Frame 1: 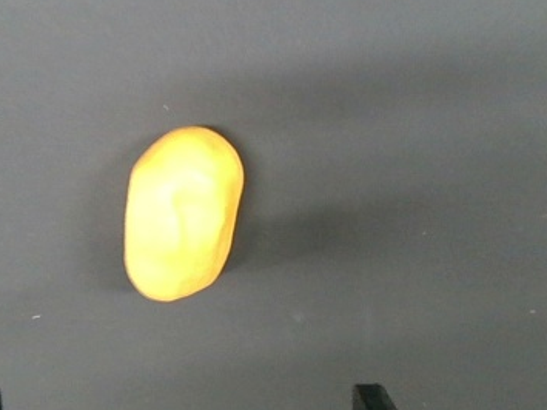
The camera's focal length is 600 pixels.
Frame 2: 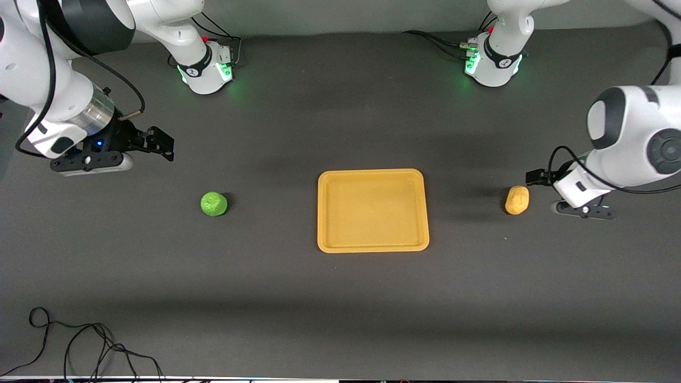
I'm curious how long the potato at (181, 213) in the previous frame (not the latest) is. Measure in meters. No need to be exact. 0.09
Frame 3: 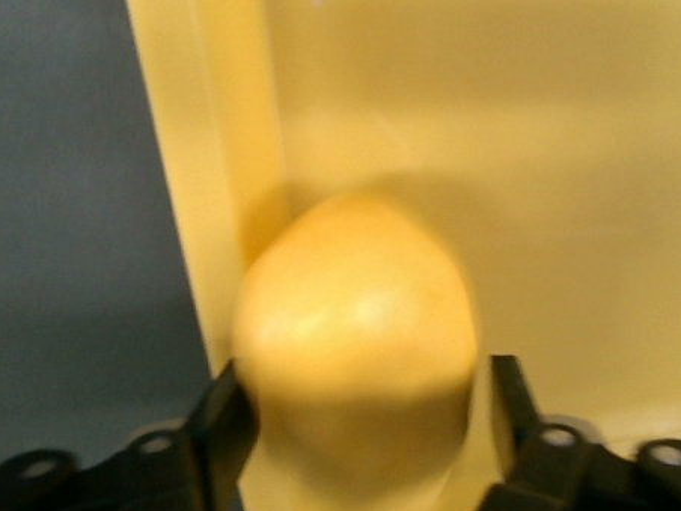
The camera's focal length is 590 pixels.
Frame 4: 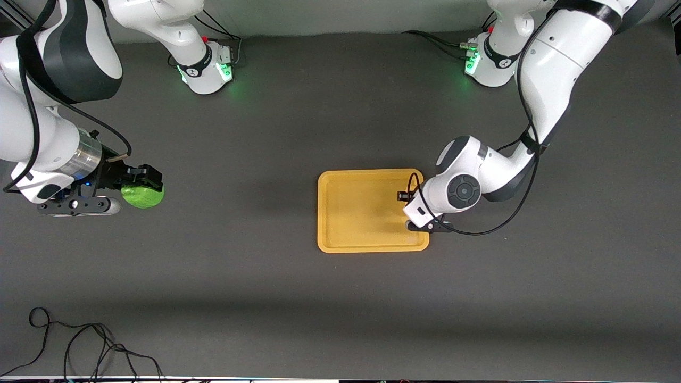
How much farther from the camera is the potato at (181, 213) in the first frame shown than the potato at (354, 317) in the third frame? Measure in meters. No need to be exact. 0.16
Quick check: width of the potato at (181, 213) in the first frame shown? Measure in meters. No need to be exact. 0.06
